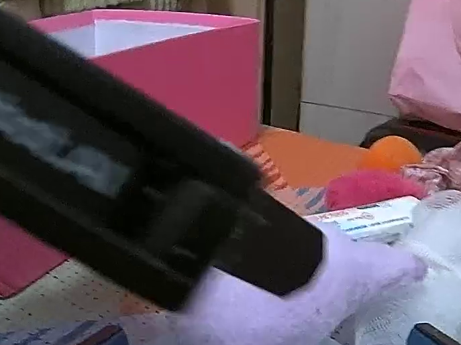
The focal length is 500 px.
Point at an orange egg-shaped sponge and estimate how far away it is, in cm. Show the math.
Location: (391, 153)
Endpoints: (365, 153), (421, 153)
Apparent span = 421 − 365 = 56 px
Physical span ≈ 3.8 cm
Distance = focal length × physical span ÷ apparent span = 500 × 3.8 ÷ 56 = 33.9 cm
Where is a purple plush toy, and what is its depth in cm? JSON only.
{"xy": [238, 331], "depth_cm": 15.7}
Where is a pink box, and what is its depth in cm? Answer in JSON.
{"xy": [193, 62], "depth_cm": 32.8}
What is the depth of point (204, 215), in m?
0.07
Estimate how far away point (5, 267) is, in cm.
22.9
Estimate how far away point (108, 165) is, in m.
0.06
